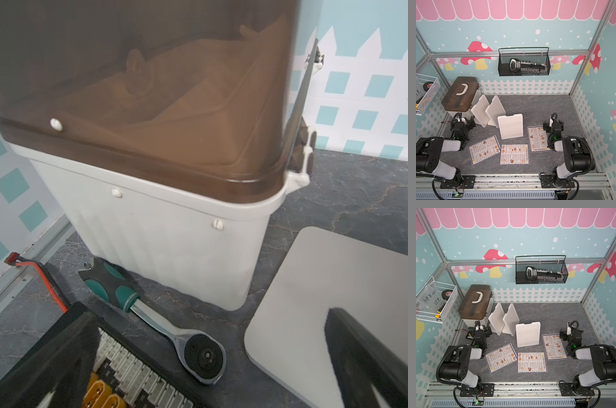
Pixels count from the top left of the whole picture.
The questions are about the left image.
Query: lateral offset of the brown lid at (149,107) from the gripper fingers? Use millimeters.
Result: Maybe 24 millimeters left.
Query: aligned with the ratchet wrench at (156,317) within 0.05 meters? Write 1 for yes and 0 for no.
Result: 0
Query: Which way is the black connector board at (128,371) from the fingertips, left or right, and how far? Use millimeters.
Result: It comes to 56 millimeters left.
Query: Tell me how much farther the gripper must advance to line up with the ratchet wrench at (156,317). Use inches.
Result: Roughly 2.4 inches.
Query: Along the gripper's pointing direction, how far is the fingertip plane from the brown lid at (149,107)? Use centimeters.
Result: About 3.4 centimeters, forward only.
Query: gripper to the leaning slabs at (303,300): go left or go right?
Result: That's right.
